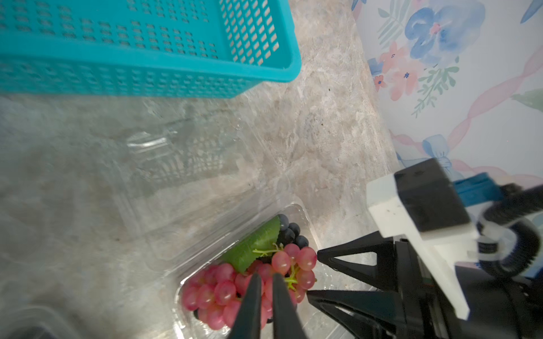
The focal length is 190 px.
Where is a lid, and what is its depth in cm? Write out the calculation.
Position in the image: (193, 171)
Opposite edges: (123, 218), (254, 135)
Span in pixels = √((254 - 123)² + (218 - 135)²) = 155 px
Physical span ≈ 18.3 cm
Distance from the camera = focal length × physical span / span in pixels = 190 × 18.3 / 155 = 22.4 cm
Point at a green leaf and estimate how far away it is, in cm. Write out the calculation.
Position in the image: (240, 257)
Opposite edges: (231, 264), (279, 227)
Span in pixels = √((279 - 231)² + (264 - 227)²) = 61 px
Physical span ≈ 5.7 cm
Distance from the camera = focal length × physical span / span in pixels = 190 × 5.7 / 61 = 17.8 cm
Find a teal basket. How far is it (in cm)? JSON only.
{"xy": [191, 48], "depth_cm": 25.4}
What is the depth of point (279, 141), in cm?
31.1
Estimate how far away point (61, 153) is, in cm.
17.4
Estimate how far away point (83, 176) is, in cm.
17.9
